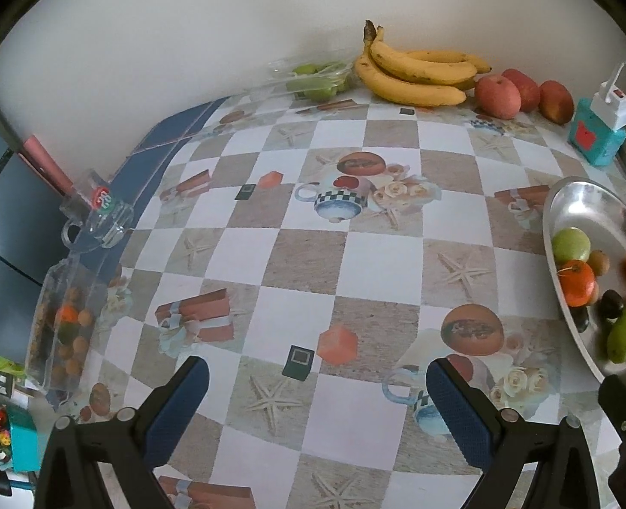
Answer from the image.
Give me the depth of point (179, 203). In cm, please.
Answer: 32.7 cm.
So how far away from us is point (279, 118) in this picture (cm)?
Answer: 37.1 cm.
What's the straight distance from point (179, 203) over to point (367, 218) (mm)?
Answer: 253 mm.
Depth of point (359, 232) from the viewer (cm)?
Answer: 23.1 cm.
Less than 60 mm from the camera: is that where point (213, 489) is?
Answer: No.
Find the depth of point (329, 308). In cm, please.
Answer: 20.1 cm.
